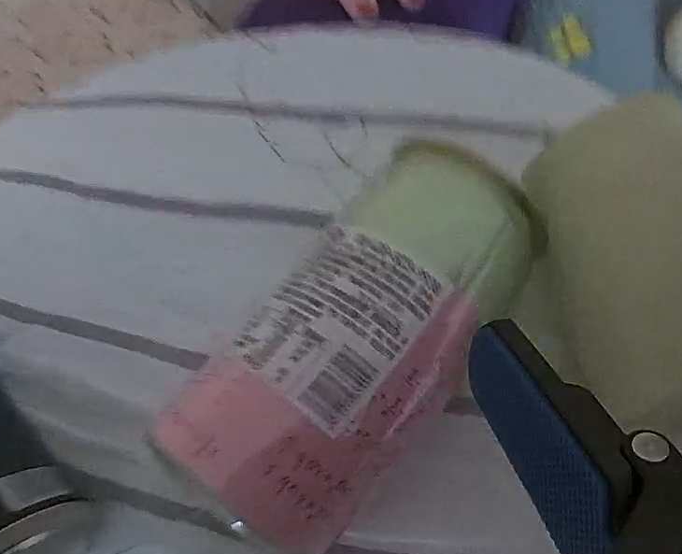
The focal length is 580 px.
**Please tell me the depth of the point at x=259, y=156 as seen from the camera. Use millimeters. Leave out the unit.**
258

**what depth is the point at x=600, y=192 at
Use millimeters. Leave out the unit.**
170

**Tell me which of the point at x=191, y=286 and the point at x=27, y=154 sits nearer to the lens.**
point at x=191, y=286

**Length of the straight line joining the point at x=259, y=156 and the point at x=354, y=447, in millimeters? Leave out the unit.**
154

